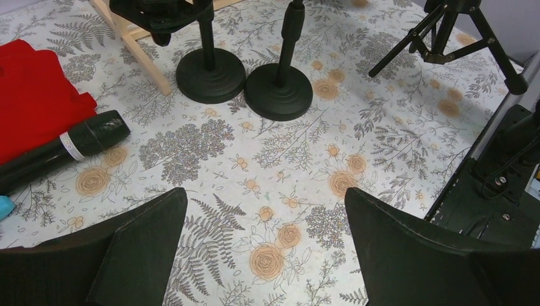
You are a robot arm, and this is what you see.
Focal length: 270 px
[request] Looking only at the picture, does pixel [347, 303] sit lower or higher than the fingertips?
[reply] Pixel [347, 303] is lower in the picture.
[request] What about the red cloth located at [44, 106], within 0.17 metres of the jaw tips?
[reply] no
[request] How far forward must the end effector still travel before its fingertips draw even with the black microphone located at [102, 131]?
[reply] About 0.154 metres along the axis.
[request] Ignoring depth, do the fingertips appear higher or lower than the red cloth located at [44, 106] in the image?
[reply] The fingertips are lower in the image.
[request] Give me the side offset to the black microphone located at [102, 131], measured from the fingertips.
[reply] It comes to 0.204 metres left.
